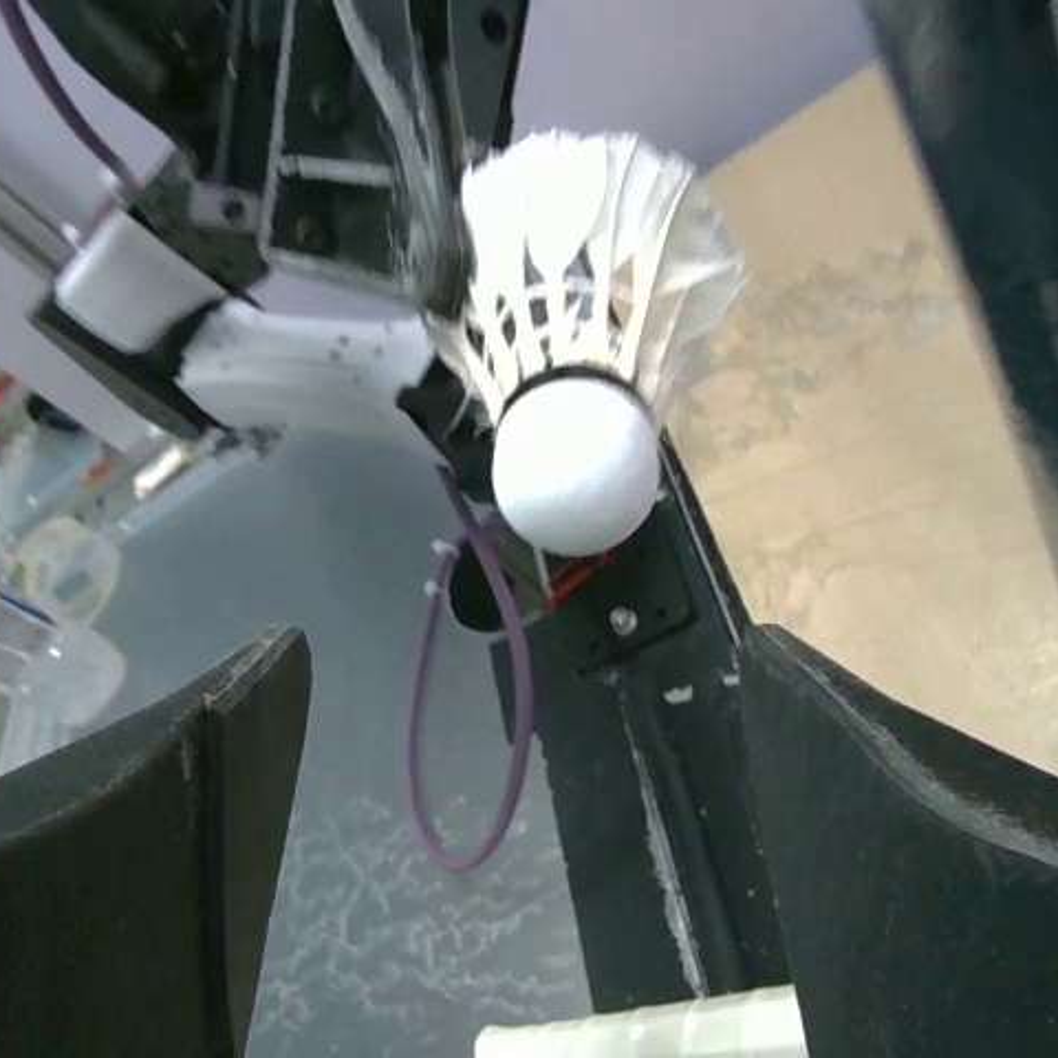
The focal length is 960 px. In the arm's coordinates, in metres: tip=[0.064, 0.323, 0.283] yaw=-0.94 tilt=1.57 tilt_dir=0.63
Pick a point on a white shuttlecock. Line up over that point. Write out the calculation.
White shuttlecock: pixel (609, 263)
Spot straight below the gripper: (950, 999)
Offset right in the picture ≈ 0.026 m (measured in the arm's xy plane; from this camera angle, the point appears left of the landing spot)
Offset up in the picture ≈ 0.061 m
Picture right, in the arm's axes = (cos(yaw), sin(yaw)) = (cos(-0.94), sin(-0.94)) = (0.590, -0.808)
Picture up, in the arm's axes = (-sin(yaw), cos(yaw)) = (0.808, 0.590)
Move = offset right × picture right + offset up × picture up = 0.026 × (0.590, -0.808) + 0.061 × (0.808, 0.590) = (0.065, 0.015) m
New position = tip + move = (0.064, 0.323) + (0.065, 0.015) = (0.129, 0.338) m
Distance to move = √(0.065² + 0.015²) = 0.067 m
Lined up before moving (within 0.02 m)? 0.067 ≥ 0.02, so no
